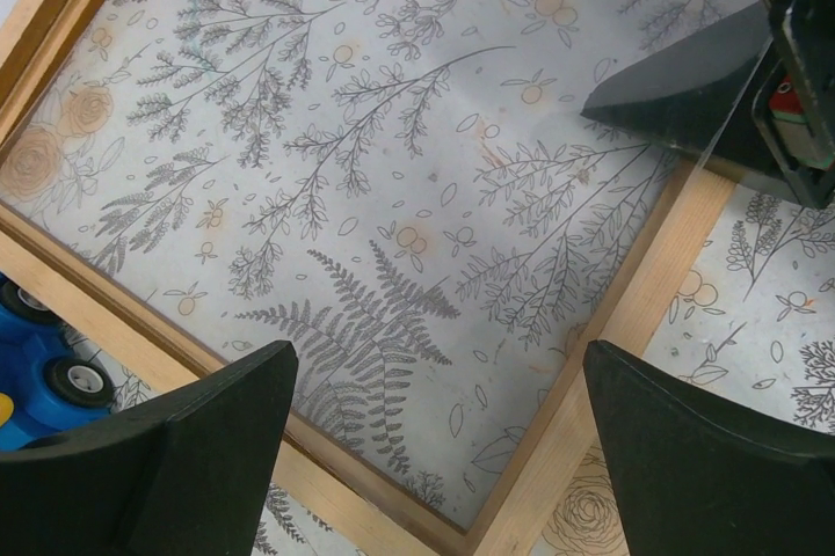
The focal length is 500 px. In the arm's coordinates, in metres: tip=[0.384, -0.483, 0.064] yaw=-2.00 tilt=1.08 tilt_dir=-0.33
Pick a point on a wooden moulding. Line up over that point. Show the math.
Wooden moulding: pixel (367, 506)
Where the gripper would land: (466, 354)
Error right in the image ≈ -0.031 m
Error up in the image ≈ -0.054 m
Image right, in the arm's axes = (cos(yaw), sin(yaw)) = (cos(-2.00), sin(-2.00)) = (-0.416, -0.909)
Image up, in the arm's axes = (-sin(yaw), cos(yaw)) = (0.909, -0.416)
Move = error right × image right + error up × image up = -0.031 × (-0.416, -0.909) + (-0.054) × (0.909, -0.416) = (-0.036, 0.051) m
Target = tip + move = (0.384, -0.483) + (-0.036, 0.051) = (0.348, -0.432) m
Distance to move = √((-0.036)² + 0.051²) = 0.062 m
Already lined up (within 0.02 m)? 0.062 ≥ 0.02, so no
